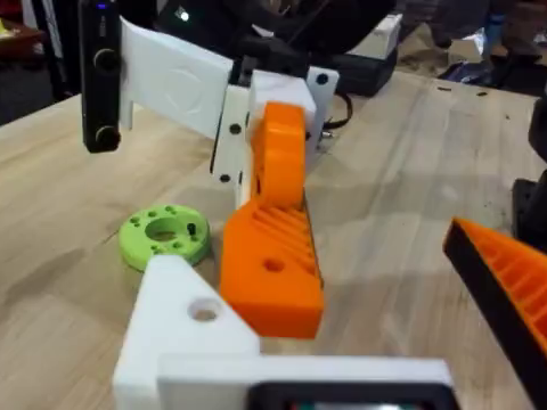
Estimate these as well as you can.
what depth is the wedge at 271,246 at
Answer: Around 0.171 metres.
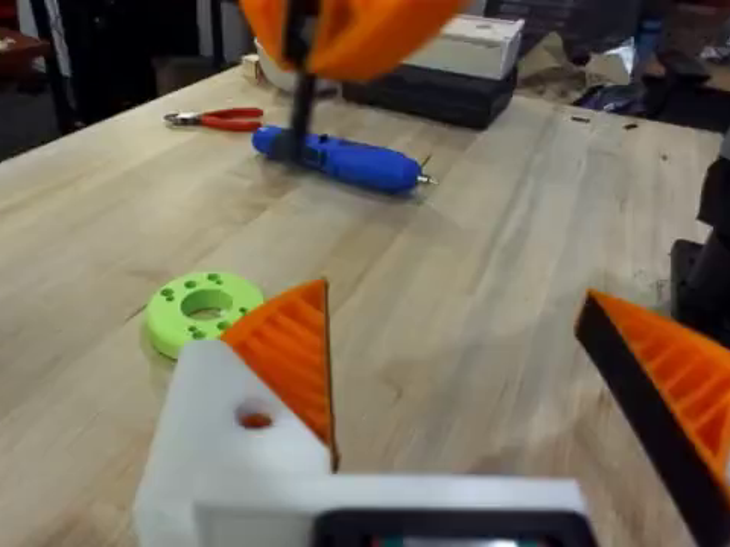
what depth is the orange wedge at 292,357 at
Answer: Around 0.159 metres.
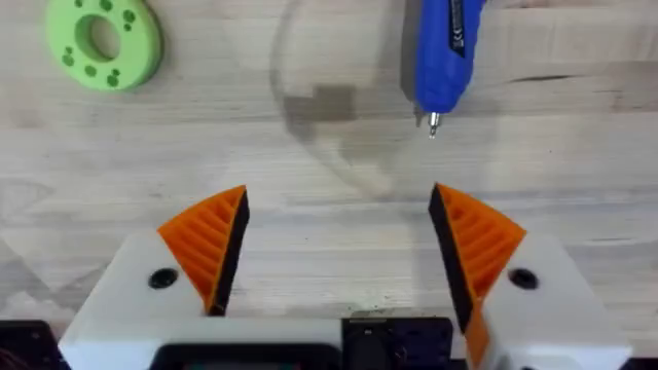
what depth is the spot at pixel 505,95 at
Answer: Around 0.342 metres.
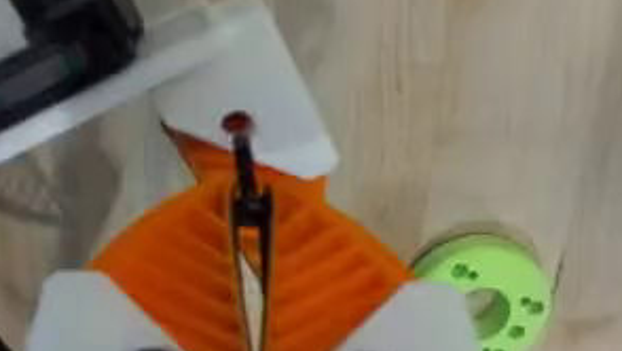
what depth is the spot at pixel 424,32 at
Answer: Around 0.410 metres.
